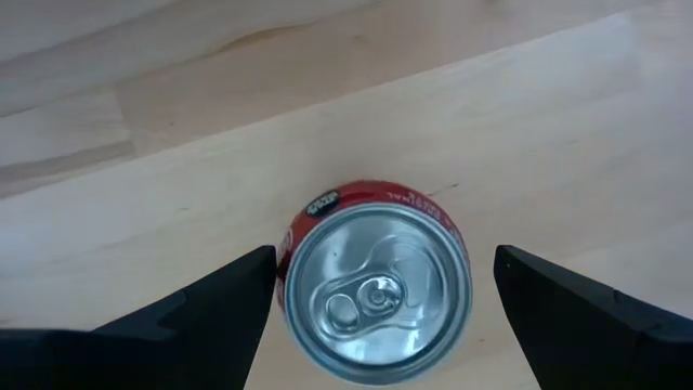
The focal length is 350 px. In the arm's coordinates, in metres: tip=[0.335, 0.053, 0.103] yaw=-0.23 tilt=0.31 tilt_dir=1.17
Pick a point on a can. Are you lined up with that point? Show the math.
Can: pixel (374, 275)
Going straight down, the gripper lands at: (382, 259)
Offset right in the picture ≈ -0.003 m
Offset up in the picture ≈ -0.003 m
Picture right, in the arm's axes = (cos(yaw), sin(yaw)) = (cos(-0.23), sin(-0.23)) = (0.974, -0.228)
Picture up, in the arm's axes = (-sin(yaw), cos(yaw)) = (0.228, 0.974)
Move = offset right * picture right + offset up * picture up = -0.003 * (0.974, -0.228) + (-0.003) * (0.228, 0.974) = (-0.004, -0.002) m
Goal = tip + move = (0.335, 0.053) + (-0.004, -0.002) = (0.331, 0.051) m
Length of the move = sqrt((-0.004)^2 + (-0.002)^2) = 0.004 m
Lined up (within 0.02 m)? 0.004 < 0.02, so yes
